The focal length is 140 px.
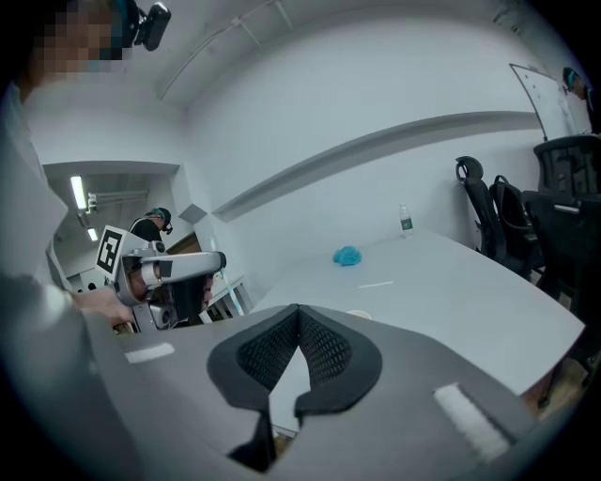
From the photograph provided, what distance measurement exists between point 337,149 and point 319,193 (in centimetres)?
37.8

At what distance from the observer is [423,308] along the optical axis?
0.933 feet

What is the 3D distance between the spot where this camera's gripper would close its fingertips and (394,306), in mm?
396

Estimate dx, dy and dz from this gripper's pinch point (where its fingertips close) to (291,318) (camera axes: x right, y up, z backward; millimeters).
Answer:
(1, -6, 12)

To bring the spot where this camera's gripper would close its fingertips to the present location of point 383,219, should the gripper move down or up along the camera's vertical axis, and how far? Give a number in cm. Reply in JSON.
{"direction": "up", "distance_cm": 19.9}

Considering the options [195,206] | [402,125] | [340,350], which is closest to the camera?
[340,350]

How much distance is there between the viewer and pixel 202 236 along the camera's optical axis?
1.548 m

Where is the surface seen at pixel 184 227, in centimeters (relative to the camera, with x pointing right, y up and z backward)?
(-176.8, 15.4, -181.5)

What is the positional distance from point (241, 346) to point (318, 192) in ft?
3.894

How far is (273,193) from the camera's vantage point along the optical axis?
128.0 centimetres

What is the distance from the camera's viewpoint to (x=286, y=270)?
1405 millimetres

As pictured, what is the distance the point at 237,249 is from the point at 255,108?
1.492 metres

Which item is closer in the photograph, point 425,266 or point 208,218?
point 425,266

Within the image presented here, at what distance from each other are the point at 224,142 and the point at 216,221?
86.4 centimetres

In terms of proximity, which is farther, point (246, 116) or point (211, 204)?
point (211, 204)

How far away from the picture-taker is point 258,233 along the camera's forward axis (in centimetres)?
142.8

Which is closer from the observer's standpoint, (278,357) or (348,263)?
(278,357)

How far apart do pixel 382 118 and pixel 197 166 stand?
1.916 meters

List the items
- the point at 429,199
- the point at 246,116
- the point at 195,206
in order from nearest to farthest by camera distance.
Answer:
the point at 429,199
the point at 246,116
the point at 195,206

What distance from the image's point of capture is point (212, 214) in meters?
1.466

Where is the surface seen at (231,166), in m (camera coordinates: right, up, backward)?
(-0.678, 0.700, -1.233)

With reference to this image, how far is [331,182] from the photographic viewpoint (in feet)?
3.606

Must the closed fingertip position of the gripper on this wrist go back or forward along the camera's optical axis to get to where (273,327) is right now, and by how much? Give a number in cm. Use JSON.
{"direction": "back", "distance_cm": 2.8}

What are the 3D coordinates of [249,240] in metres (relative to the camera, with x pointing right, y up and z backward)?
(-0.554, -0.023, -1.489)

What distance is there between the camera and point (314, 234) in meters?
1.235

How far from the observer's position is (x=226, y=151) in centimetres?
121.8

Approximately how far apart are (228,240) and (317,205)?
1.102 m
